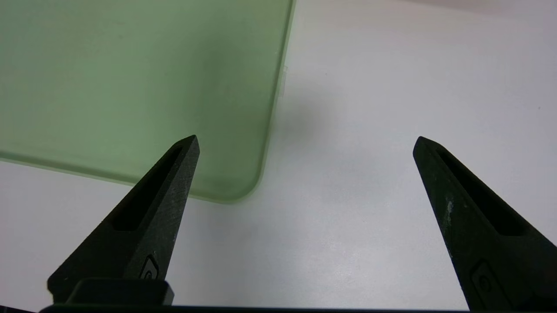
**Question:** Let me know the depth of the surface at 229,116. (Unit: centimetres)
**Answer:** About 27.4 centimetres.

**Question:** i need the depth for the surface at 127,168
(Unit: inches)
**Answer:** 10.8 inches or so.

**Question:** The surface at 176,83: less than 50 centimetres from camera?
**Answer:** yes

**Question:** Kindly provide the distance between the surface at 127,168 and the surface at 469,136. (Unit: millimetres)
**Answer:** I get 334 millimetres.

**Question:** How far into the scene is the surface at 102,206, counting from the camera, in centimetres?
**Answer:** The depth is 27.5 centimetres.

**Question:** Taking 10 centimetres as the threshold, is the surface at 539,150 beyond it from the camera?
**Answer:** yes

